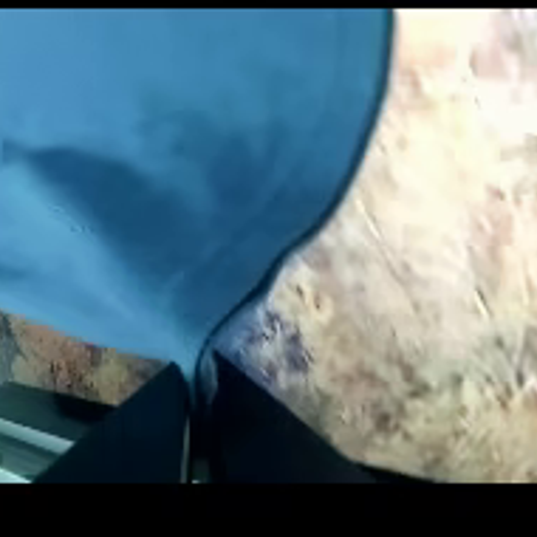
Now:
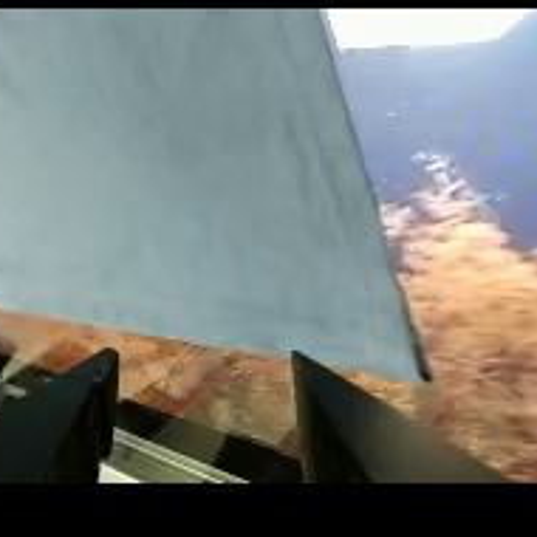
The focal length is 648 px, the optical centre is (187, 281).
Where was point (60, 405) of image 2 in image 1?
on the gripper
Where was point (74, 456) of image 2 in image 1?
on the gripper
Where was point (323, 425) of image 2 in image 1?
on the gripper
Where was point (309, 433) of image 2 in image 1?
on the gripper
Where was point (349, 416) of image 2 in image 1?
on the gripper
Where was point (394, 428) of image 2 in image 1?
on the gripper
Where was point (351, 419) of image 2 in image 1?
on the gripper
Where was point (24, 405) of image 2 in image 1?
on the gripper
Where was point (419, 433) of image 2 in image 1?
on the gripper
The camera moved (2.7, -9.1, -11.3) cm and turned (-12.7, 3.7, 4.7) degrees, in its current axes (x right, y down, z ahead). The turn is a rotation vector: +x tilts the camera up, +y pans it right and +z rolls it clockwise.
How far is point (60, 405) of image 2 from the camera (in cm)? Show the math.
Match in image 1: it moves with the camera, so can't triangulate
Estimated depth ≈ 12.5 cm
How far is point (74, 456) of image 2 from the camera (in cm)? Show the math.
Match in image 1: it moves with the camera, so can't triangulate
Estimated depth ≈ 12.9 cm
